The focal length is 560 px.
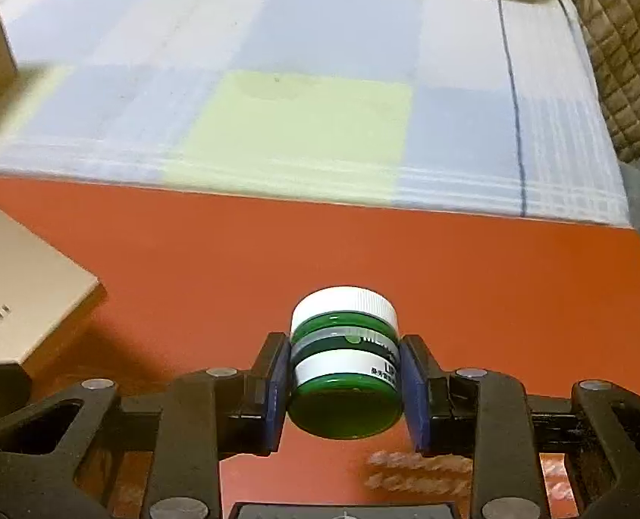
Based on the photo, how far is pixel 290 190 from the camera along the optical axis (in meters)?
0.34

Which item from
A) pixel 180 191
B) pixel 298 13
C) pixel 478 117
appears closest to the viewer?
pixel 180 191

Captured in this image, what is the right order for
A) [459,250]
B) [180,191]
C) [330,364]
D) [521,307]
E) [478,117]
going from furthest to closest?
[478,117] > [180,191] > [459,250] > [521,307] > [330,364]

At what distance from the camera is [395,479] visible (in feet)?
0.74

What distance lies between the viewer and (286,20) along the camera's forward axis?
0.48 metres

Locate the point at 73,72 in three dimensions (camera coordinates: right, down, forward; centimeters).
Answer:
(-21.9, -16.0, 44.5)

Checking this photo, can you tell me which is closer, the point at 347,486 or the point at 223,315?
the point at 347,486

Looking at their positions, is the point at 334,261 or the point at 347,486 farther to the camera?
the point at 334,261

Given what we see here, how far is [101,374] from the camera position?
0.26 meters

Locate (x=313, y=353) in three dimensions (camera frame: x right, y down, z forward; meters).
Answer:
(-0.002, 0.022, 0.130)

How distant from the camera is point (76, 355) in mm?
270

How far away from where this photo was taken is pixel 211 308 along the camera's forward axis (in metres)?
0.29

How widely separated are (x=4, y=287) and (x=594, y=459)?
193 mm

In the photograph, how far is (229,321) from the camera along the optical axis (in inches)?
11.13

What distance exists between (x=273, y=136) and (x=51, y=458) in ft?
1.06

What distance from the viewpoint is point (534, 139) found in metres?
0.36

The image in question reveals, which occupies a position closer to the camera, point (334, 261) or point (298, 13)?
point (334, 261)

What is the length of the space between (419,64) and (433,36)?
0.05 m

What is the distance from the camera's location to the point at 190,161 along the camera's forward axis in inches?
14.20

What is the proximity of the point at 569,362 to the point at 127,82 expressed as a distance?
380 millimetres

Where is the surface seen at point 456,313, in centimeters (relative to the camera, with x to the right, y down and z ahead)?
(6.8, 2.8, 27.8)

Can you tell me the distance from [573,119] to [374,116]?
0.15 meters

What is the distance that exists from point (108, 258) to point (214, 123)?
129 mm
